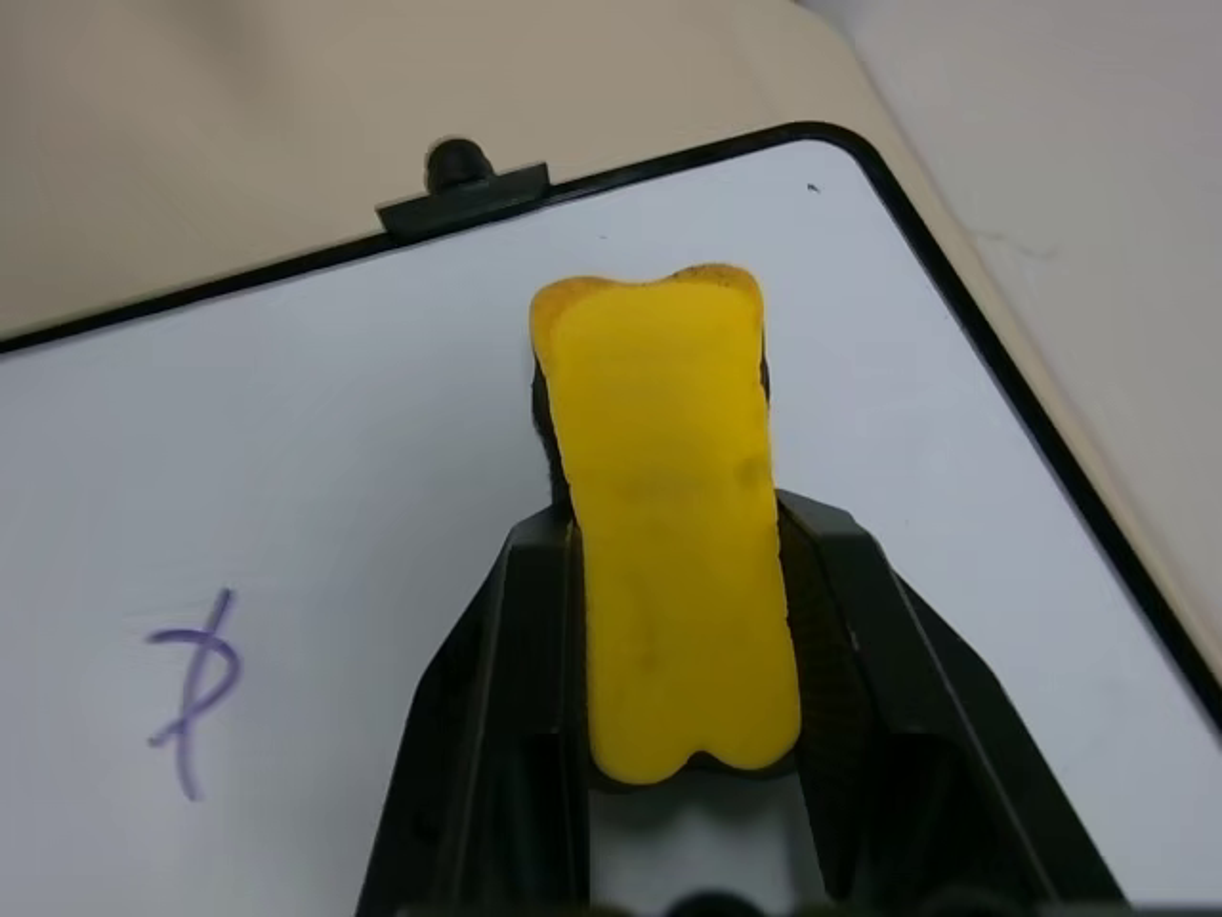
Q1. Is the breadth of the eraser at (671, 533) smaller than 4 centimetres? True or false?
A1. True.

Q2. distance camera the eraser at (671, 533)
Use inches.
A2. Roughly 3.5 inches.

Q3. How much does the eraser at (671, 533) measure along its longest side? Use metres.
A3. Roughly 0.060 metres.

